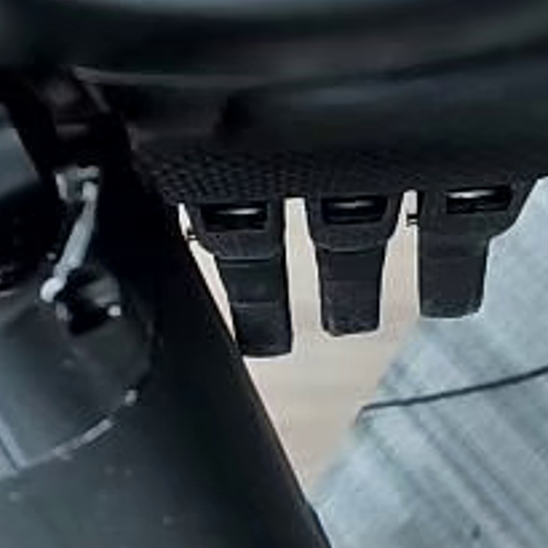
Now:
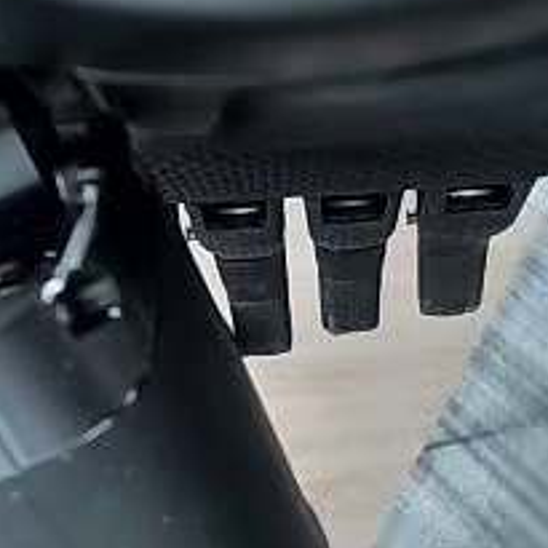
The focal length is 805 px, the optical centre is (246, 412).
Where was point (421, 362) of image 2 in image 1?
hidden
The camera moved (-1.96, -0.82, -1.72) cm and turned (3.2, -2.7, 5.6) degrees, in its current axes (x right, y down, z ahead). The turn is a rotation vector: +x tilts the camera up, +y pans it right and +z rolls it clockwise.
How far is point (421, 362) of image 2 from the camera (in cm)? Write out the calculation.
In image 1: hidden, so can't triangulate
Depth by eye ≈ 63.7 cm
